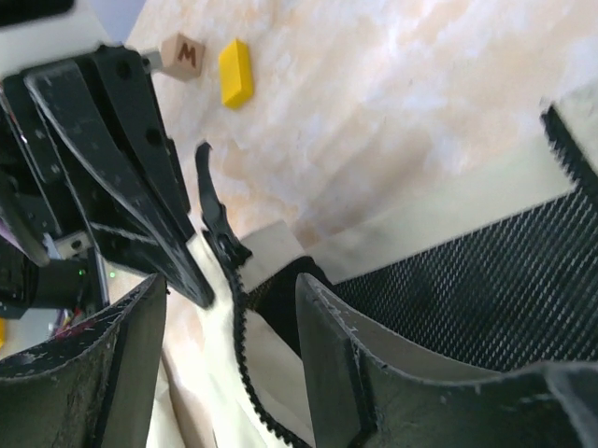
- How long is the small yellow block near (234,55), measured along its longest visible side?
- 54 mm
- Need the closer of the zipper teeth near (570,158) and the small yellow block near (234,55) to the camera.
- the zipper teeth
